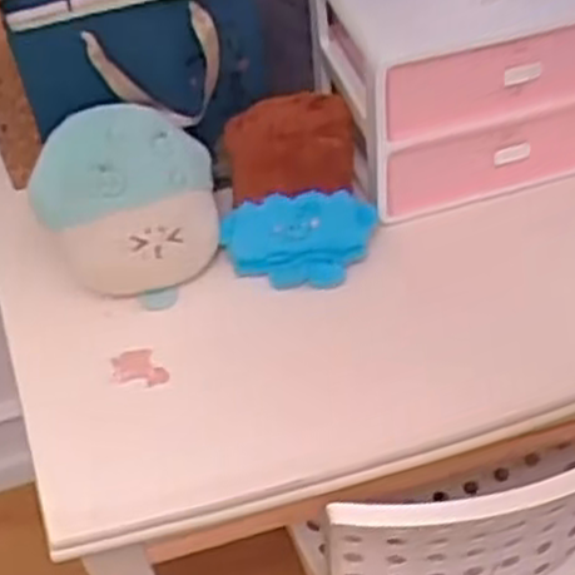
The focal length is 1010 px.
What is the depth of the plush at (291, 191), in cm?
118.9
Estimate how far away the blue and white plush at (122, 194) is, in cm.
113.0
